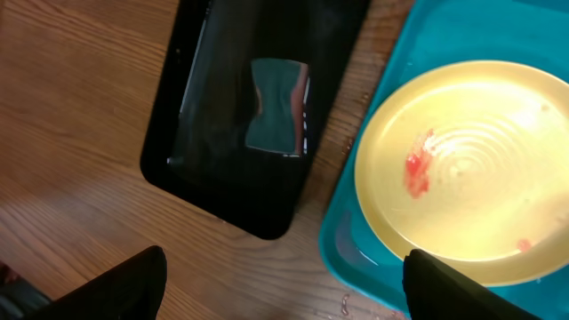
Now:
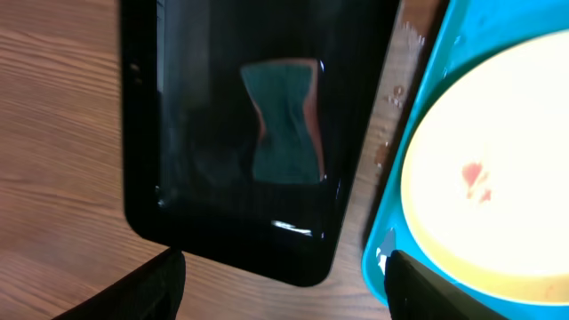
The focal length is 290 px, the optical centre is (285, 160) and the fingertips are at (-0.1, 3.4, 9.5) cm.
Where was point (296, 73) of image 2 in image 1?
[290, 68]
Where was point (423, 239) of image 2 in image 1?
[371, 217]
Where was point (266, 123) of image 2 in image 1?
[262, 102]
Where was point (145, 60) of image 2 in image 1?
[186, 49]
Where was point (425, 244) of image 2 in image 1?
[372, 221]
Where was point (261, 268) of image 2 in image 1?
[236, 220]
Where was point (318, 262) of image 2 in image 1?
[280, 218]
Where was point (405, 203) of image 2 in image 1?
[358, 182]
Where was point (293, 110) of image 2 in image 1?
[283, 95]
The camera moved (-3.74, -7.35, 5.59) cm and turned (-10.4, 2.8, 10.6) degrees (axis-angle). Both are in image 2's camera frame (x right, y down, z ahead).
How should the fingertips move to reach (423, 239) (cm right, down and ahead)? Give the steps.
Match in image 1: (371, 217)
Lens distortion: small
Without the rotation = (371, 217) rotated by (10.4, -2.8, -10.6) degrees = (359, 149)
Disparity in y = 149 - 239 = -90 px
Pixels from centre = 149 - 160 = -11 px
Depth = (focal length * move down - pixels from centre * move ahead) / disparity = (290 * (-7.35) - (-11) * 5.59) / (-90) = (-2131.5 - (-61.49)) / (-90) = -2070.01 / (-90) = 23.0 cm
Right of the camera = (x - centre x) * depth / focal length = (423 - 285) * 23.0 / 290 = 10.9 cm
Down from the camera = (y - centre y) * depth / focal length = (239 - 160) * 23.0 / 290 = 6.3 cm
From the fingertips = (right, down, depth) - fingertips = (10.9, 6.3, 23.0) - (-0.1, 3.4, 9.5) = (11.0, 2.9, 13.5) cm
If I closed now, would that point be between the fingertips? no
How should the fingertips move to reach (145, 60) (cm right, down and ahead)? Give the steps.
Match in image 1: (186, 49)
Lens distortion: small
Without the rotation = (186, 49) rotated by (10.4, -2.8, -10.6) degrees = (134, 5)
Disparity in y = 5 - 60 = -55 px
Pixels from centre = 5 - 160 = -155 px
Depth = (focal length * move down - pixels from centre * move ahead) / disparity = (290 * (-7.35) - (-155) * 5.59) / (-55) = (-2131.5 - (-866.45)) / (-55) = -1265.05 / (-55) = 23.0 cm
Right of the camera ~ -11.2 cm
Down from the camera ~ -8.0 cm
From the fingertips = (right, down, depth) - fingertips = (-11.2, -8.0, 23.0) - (-0.1, 3.4, 9.5) = (-11.1, -11.4, 13.5) cm
If I closed now, would that point be between the fingertips? no
